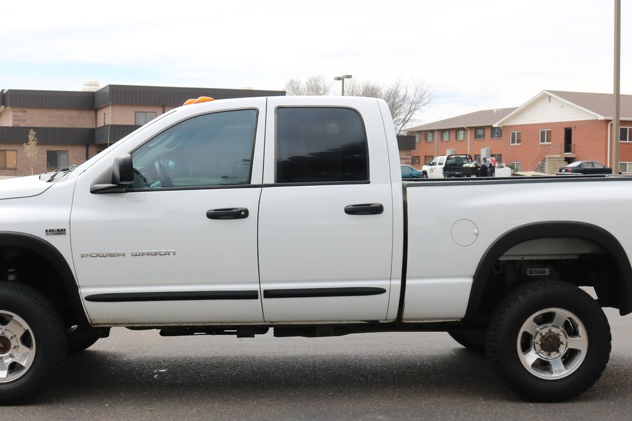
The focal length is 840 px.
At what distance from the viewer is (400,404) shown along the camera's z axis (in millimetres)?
5610

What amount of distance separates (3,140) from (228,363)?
61.0 meters

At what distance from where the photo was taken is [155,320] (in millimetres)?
5476

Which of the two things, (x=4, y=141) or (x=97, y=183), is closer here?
(x=97, y=183)

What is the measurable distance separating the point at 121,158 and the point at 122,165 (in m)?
0.06

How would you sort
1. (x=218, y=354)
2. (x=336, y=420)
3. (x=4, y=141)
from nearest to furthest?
(x=336, y=420) < (x=218, y=354) < (x=4, y=141)

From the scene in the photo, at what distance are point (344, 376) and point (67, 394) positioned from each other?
6.68 feet

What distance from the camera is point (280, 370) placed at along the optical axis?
258 inches

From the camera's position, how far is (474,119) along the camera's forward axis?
8009 centimetres

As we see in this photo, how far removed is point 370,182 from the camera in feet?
18.2

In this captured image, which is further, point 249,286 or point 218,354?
point 218,354

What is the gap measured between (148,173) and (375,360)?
258cm

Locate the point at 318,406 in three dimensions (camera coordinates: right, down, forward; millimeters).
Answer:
(19, 1300, 5544)

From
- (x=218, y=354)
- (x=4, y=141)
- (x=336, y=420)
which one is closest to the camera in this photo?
(x=336, y=420)

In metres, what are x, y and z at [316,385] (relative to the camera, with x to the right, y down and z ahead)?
(0.00, 1.27, 6.11)

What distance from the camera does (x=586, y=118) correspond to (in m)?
61.7

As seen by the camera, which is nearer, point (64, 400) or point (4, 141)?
point (64, 400)

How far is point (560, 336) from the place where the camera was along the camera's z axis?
5.69 m

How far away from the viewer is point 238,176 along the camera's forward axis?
554 centimetres

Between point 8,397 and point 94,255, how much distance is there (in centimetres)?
110

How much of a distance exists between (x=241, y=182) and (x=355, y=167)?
760mm

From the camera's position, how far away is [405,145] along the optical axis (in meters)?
72.3

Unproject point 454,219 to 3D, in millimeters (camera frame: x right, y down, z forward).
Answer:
(903, 57, 5535)
